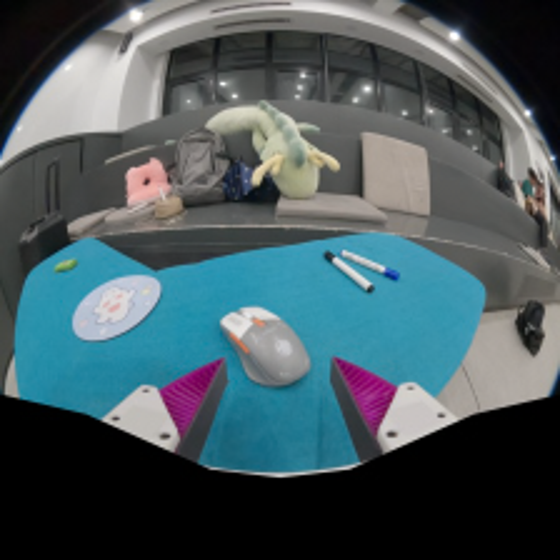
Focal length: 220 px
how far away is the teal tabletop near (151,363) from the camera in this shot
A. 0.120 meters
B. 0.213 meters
B

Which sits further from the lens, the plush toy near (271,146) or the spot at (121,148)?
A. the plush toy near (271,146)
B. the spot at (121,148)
B

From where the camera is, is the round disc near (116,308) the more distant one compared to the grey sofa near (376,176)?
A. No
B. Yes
A

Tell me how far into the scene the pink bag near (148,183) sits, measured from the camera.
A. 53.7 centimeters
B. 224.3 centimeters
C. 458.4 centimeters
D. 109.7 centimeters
D

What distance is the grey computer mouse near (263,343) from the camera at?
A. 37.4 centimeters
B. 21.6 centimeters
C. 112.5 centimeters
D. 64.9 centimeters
B

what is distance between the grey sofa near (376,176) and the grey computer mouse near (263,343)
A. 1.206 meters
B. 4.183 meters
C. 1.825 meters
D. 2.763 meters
A

